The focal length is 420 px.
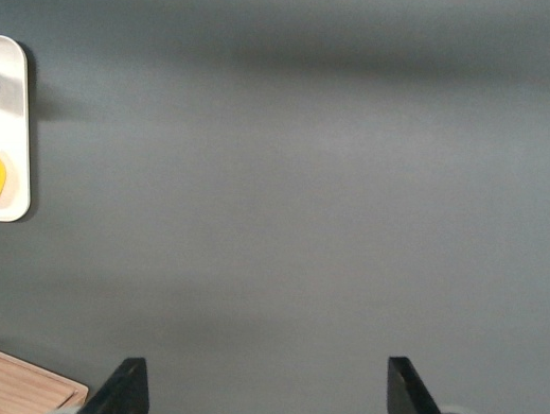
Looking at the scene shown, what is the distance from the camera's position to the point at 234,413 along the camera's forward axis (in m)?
0.638

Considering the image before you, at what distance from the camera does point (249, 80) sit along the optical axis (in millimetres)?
583

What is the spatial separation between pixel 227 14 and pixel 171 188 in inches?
9.71

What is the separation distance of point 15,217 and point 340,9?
533mm

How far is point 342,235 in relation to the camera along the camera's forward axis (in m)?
0.602

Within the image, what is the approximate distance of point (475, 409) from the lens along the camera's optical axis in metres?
0.657

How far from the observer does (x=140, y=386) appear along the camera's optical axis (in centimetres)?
13.4

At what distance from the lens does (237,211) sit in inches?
23.78

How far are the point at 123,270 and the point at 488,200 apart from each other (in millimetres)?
532

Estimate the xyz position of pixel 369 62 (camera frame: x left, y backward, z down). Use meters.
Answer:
(-0.129, -0.577, -0.197)

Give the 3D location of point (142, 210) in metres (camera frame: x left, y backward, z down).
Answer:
(0.188, -0.606, 0.006)

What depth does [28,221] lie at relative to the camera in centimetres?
61.6

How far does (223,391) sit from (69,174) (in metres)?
0.387

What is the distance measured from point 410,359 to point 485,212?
0.258 metres

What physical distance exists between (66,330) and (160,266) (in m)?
0.173

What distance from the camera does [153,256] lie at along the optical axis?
0.613 m

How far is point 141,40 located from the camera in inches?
22.93

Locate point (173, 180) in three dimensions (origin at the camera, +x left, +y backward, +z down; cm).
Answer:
(14.3, -60.1, -3.6)
